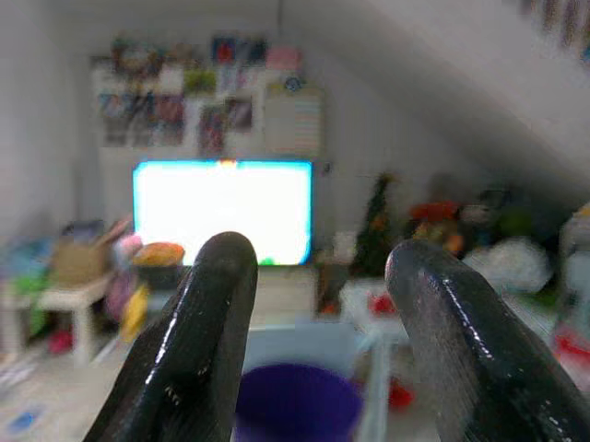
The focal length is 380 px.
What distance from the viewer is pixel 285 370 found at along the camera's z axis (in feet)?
2.87

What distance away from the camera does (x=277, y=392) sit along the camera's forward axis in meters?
0.87

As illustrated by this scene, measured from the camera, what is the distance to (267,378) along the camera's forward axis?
864 mm

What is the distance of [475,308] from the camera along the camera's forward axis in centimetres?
6.5

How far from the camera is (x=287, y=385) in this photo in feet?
2.88

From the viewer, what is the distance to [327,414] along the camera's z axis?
33.71 inches

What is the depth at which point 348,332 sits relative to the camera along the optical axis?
0.98 meters
